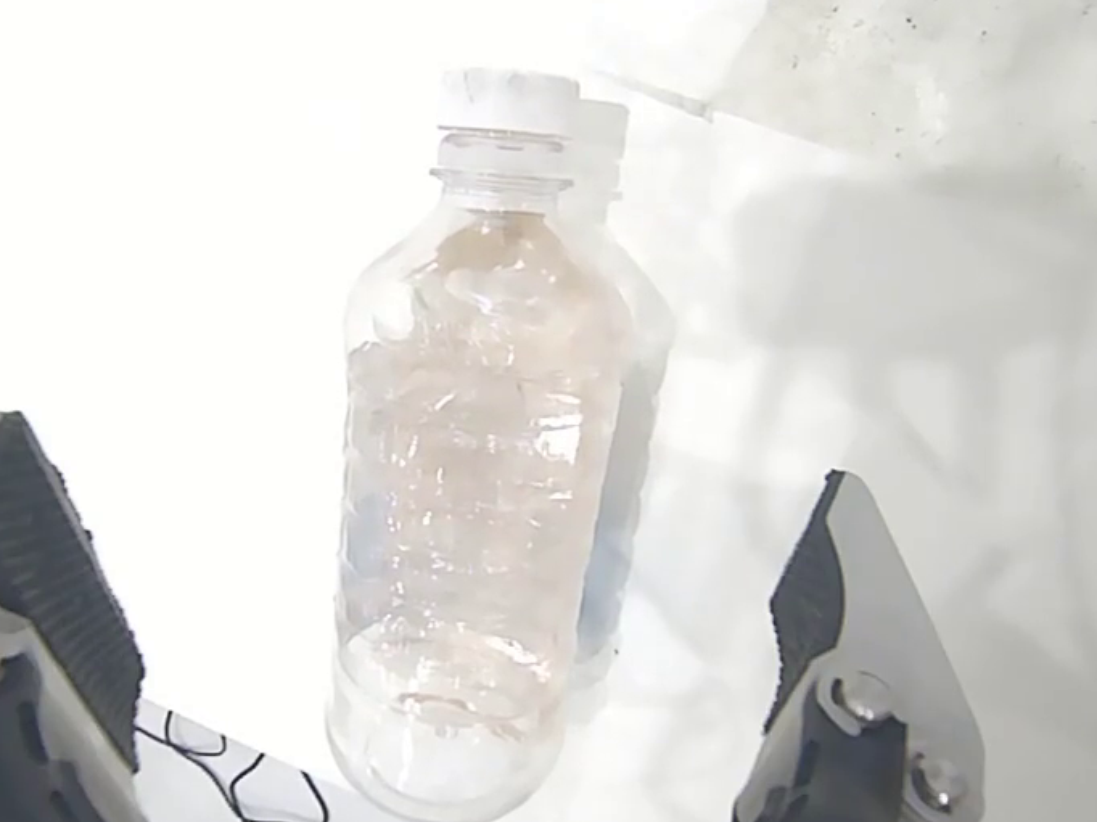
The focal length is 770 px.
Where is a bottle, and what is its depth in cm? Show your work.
Location: (488, 337)
Opposite edges: (426, 821), (520, 72)
Size in the image = sqrt((520 - 426)^2 + (821 - 72)^2) = 755 px
Real size ≈ 17.3 cm
Distance from the camera = focal length * real size / size in the image = 770 * 17.3 / 755 = 17.6 cm
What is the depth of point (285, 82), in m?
0.213
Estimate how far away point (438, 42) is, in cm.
19.4
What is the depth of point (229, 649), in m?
0.297
